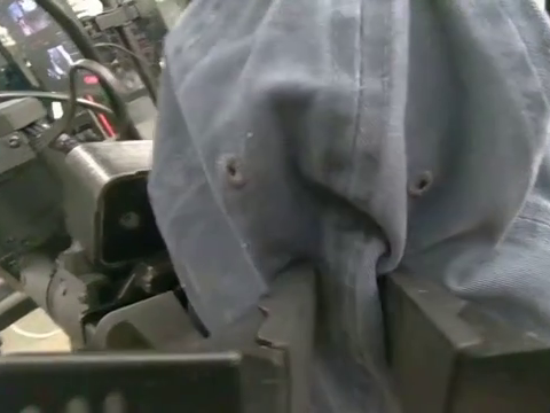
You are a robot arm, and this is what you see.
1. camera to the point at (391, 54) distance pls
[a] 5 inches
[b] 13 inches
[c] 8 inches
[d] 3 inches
d
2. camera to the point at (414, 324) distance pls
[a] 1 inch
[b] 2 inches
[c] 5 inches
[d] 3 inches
d
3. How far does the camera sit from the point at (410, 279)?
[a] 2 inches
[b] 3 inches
b
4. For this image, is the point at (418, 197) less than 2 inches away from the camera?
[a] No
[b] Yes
a
